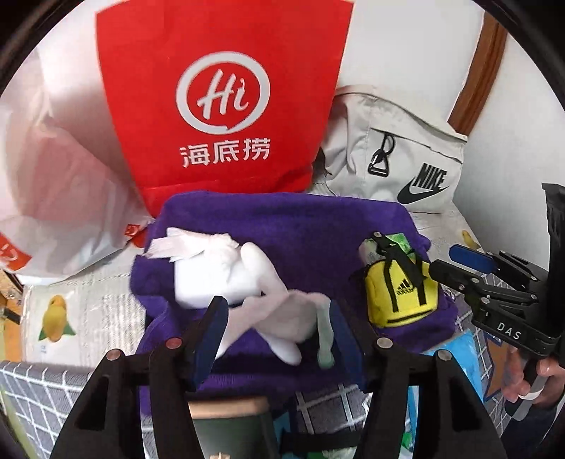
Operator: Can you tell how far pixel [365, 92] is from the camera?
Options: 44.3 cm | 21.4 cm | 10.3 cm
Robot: 21.4 cm
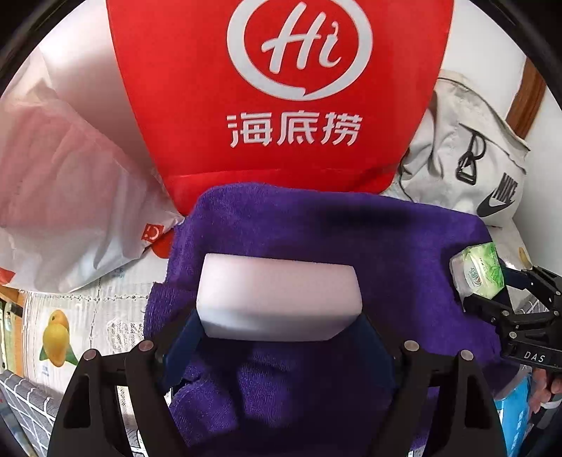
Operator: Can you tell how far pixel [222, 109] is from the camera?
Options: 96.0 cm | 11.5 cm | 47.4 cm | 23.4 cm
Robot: 11.5 cm
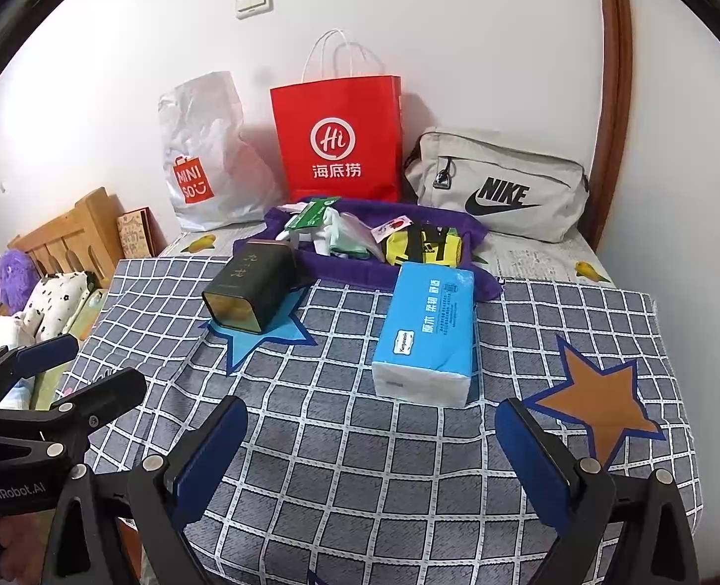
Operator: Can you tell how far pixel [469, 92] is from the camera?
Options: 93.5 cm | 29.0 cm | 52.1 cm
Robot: 52.1 cm
